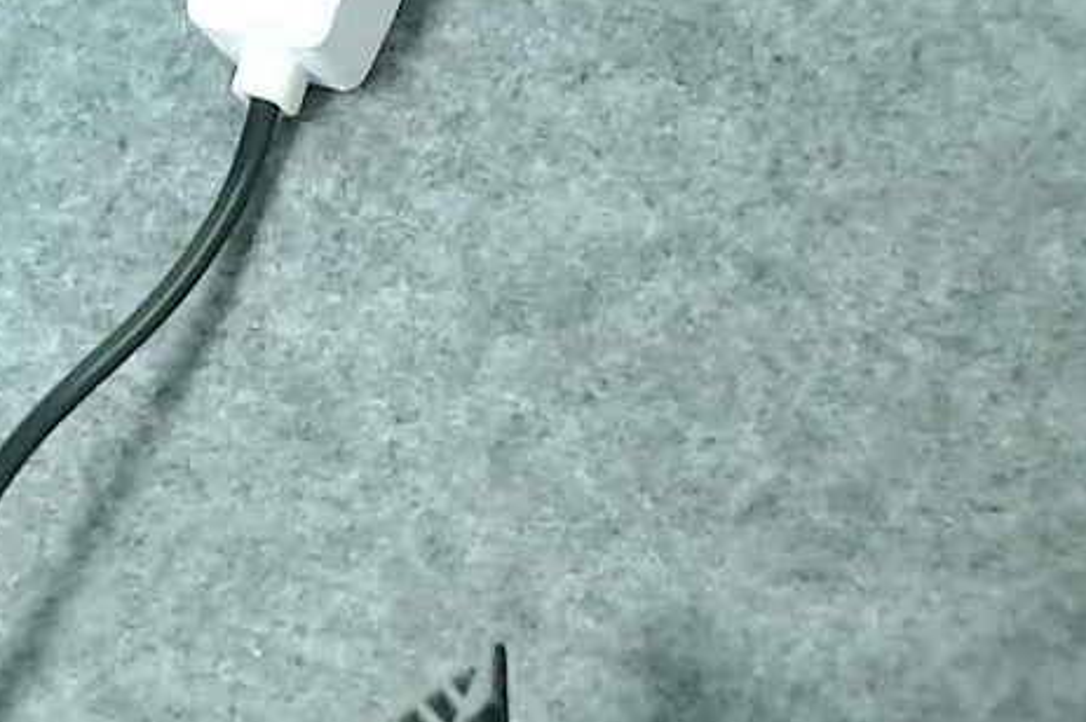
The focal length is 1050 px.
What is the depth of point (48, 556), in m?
0.173
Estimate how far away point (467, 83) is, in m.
0.186
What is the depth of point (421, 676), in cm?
15.8
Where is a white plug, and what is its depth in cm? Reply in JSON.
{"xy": [301, 5], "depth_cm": 17.4}
